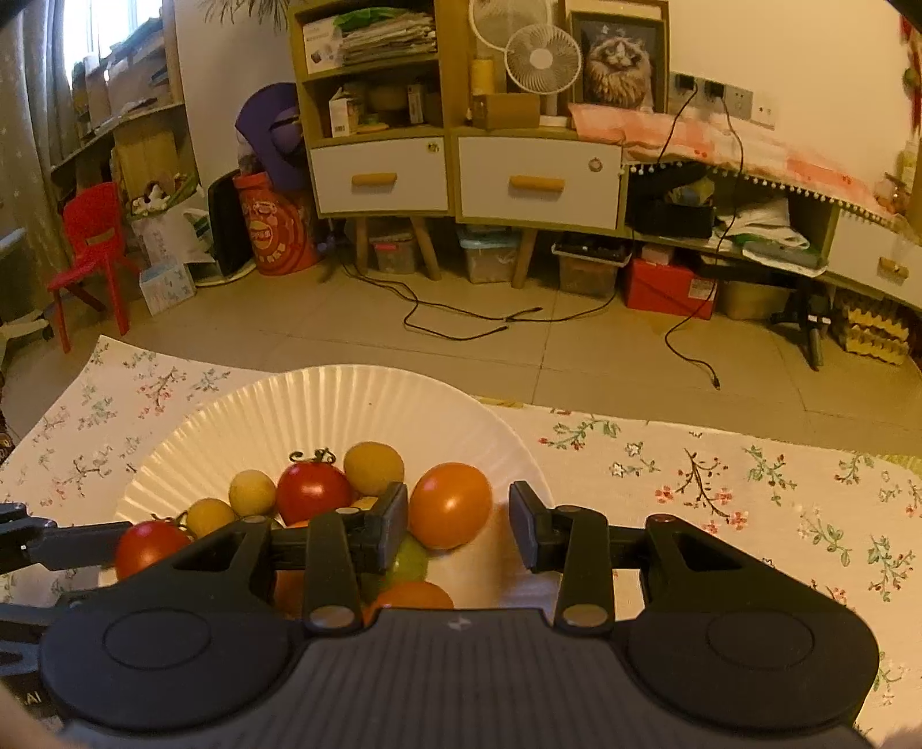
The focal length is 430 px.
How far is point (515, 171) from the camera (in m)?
0.837
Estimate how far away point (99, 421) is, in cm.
27.2
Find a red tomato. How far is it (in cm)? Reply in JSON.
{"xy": [148, 542], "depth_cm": 12.9}
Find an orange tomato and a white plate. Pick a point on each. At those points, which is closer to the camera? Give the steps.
Orange tomato: pixel (453, 498), depth ≈ 15.7 cm
White plate: pixel (334, 407), depth ≈ 22.5 cm
Comparison: 15.7 < 22.5
Answer: orange tomato
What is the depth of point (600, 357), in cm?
83.1
